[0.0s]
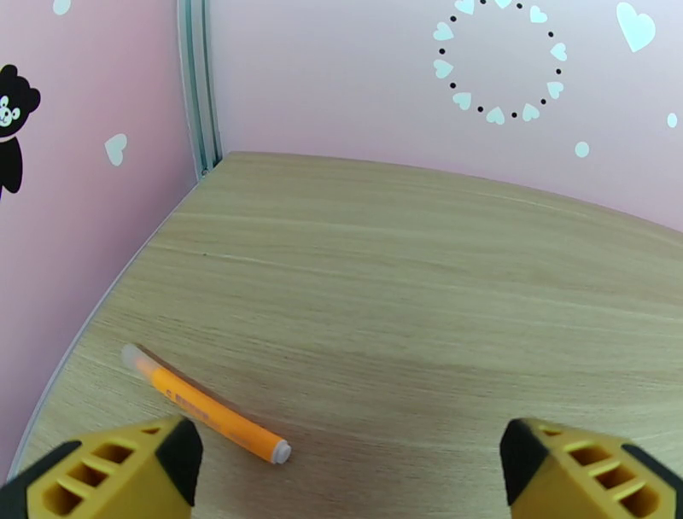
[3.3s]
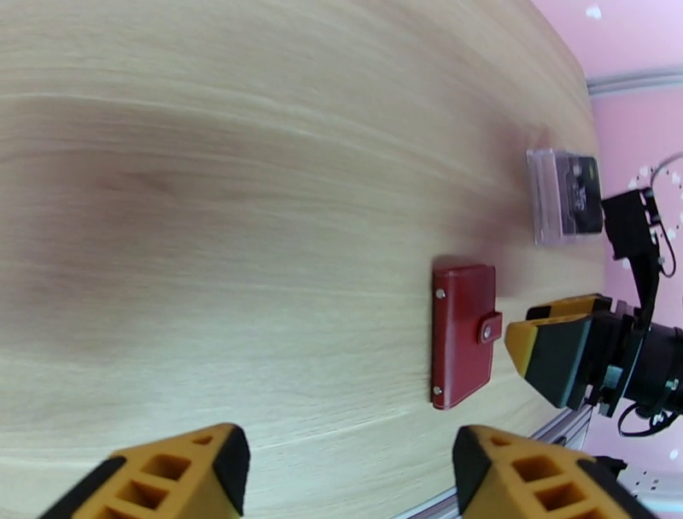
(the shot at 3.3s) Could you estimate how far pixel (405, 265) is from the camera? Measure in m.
0.238 meters.
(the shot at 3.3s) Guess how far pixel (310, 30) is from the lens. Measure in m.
0.191 meters.
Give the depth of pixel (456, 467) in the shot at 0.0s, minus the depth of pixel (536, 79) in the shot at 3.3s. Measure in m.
-0.215 meters.
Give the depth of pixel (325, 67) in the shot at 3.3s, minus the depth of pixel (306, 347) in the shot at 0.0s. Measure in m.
-0.033 meters.
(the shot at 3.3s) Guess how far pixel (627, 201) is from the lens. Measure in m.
0.168 meters.
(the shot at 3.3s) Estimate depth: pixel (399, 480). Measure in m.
0.244 meters.
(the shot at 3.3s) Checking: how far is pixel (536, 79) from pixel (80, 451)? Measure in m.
0.590 meters.
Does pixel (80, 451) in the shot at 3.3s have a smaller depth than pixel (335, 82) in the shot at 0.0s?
Yes.
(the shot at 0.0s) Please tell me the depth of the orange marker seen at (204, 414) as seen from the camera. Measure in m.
0.182 meters.
